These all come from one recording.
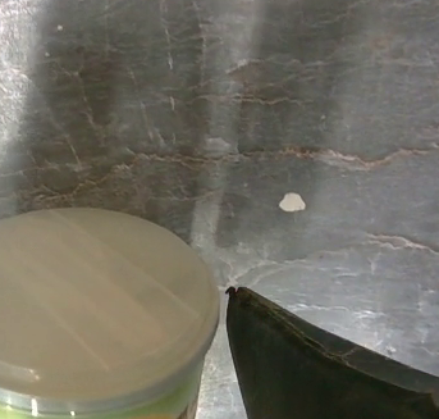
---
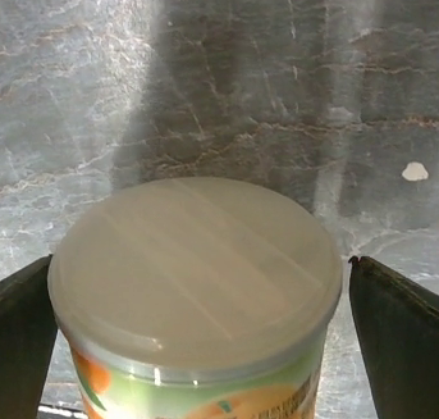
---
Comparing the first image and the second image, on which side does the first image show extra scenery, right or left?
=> right
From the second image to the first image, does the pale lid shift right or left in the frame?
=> left
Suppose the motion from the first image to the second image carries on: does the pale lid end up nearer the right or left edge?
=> right
